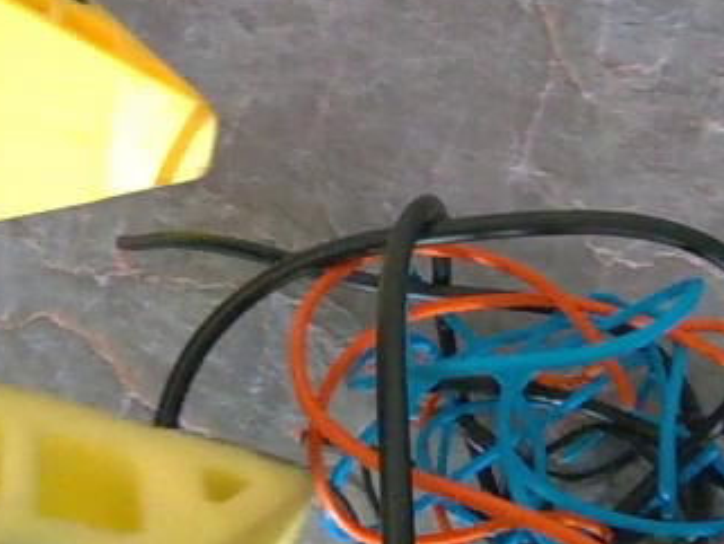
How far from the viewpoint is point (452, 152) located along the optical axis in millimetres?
188

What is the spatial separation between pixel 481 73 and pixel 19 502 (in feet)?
0.466

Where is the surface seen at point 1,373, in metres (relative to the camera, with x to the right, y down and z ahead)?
(-0.093, 0.026, 0.233)

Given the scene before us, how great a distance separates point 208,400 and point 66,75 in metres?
0.079

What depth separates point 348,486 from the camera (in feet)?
0.591

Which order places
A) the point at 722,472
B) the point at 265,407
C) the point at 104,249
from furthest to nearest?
the point at 104,249
the point at 265,407
the point at 722,472

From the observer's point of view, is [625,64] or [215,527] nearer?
[215,527]

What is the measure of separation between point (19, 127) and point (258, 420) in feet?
0.256

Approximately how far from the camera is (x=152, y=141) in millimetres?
171

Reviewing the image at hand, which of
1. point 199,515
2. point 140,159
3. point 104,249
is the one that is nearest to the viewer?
point 199,515

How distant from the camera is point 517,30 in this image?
18.7 centimetres

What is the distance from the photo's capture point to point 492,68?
0.188 metres

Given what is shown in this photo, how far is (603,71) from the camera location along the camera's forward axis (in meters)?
0.177

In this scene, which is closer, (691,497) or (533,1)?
(691,497)

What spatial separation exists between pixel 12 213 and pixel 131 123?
0.029 m

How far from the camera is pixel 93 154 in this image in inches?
6.68

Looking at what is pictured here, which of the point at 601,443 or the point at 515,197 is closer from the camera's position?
the point at 601,443

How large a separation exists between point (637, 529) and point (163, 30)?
16.8 centimetres

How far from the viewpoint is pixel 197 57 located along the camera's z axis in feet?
0.735

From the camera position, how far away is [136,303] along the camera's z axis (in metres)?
0.217

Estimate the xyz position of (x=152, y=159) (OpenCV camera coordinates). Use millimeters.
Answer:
(-40, -22, 173)

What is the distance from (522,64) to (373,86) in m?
0.035

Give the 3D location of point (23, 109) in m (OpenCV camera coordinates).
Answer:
(-0.061, -0.029, 0.162)
